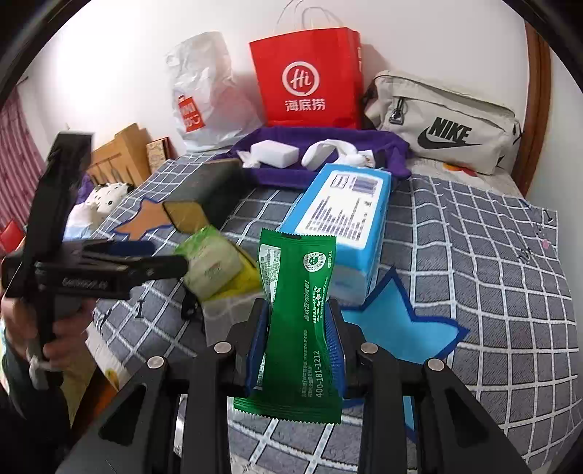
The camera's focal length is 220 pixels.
Please determine how far apart the point at (x=370, y=298) and the point at (x=248, y=362) are. Measure in inches. Roughly is fine.
Answer:
6 inches
Farther one, the point at (x=248, y=362) or the point at (x=312, y=210)?
Answer:
The point at (x=312, y=210)
Estimate how far from the lens the point at (x=426, y=123) is. Measure in inches. Roughly is fine.
Answer:
13 inches
Depth-wise, the point at (x=370, y=298) or the point at (x=428, y=137): which comes first?
Answer:
The point at (x=370, y=298)
depth from camera for the point at (x=355, y=228)
Measure in inches. Roughly is fine.
Answer:
8 inches
